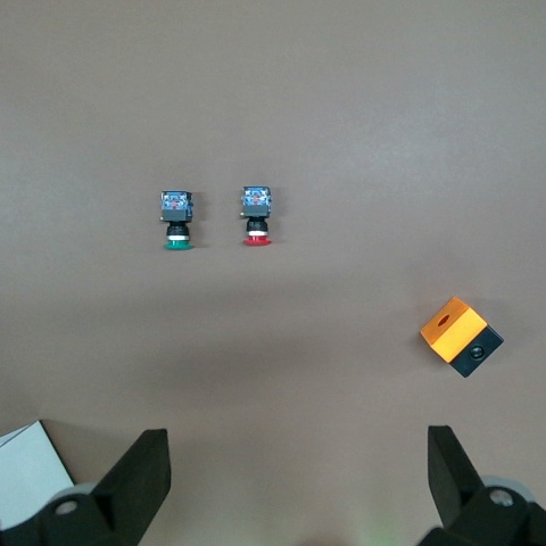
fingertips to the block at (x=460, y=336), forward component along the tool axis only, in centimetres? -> 39.4 centimetres from the fingertips.
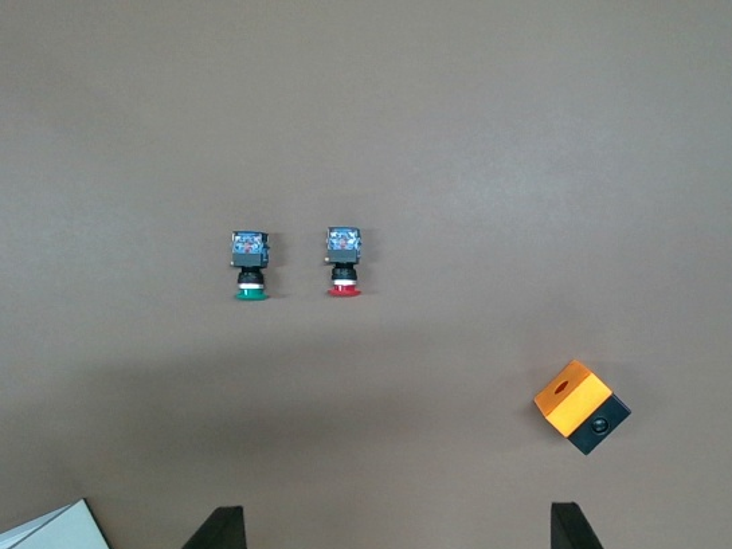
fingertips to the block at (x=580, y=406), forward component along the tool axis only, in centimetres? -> 39.8 centimetres from the fingertips.
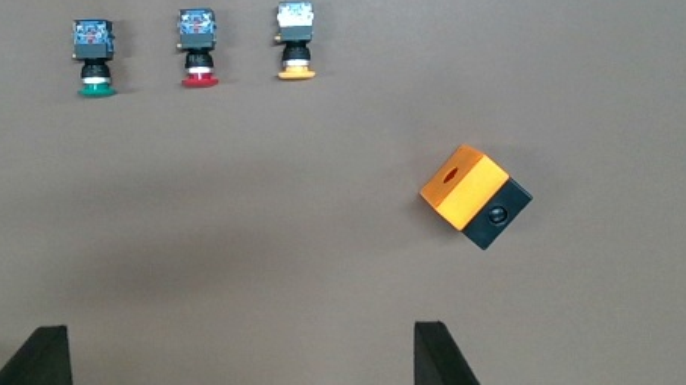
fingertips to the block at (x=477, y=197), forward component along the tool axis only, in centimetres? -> 39.5 centimetres from the fingertips.
